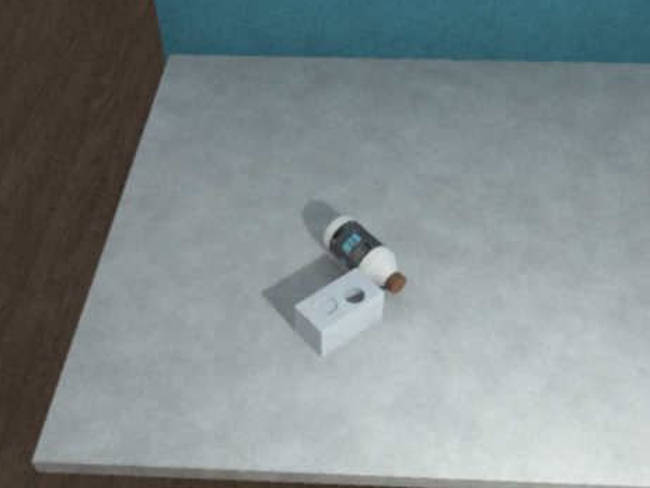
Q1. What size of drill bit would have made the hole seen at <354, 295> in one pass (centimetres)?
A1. 2.9 centimeters.

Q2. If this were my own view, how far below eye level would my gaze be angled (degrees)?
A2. 46 degrees.

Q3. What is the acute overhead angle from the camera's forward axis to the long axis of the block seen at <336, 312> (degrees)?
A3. 50 degrees.

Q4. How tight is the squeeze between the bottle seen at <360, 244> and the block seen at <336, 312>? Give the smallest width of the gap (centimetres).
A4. 1.2 centimeters.

